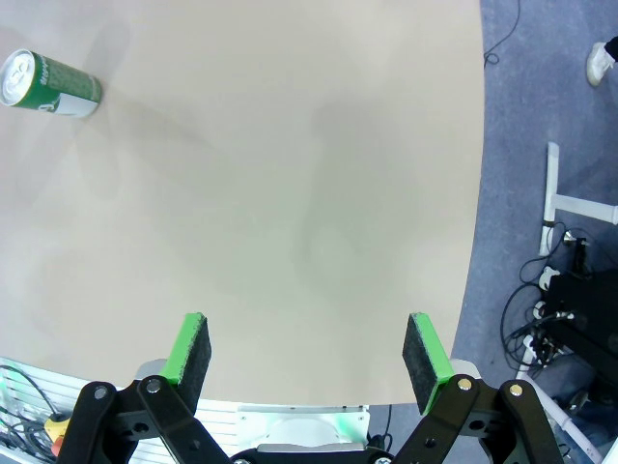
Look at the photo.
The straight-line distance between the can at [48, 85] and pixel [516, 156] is 155.2 cm.
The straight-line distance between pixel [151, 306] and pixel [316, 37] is 36.3 cm.
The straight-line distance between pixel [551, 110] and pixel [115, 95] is 166.2 cm.
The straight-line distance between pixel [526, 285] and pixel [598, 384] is 112.0 cm.
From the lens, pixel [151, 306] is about 38.9 cm away.
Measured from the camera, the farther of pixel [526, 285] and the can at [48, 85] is pixel [526, 285].
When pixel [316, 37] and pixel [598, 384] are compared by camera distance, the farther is pixel [598, 384].
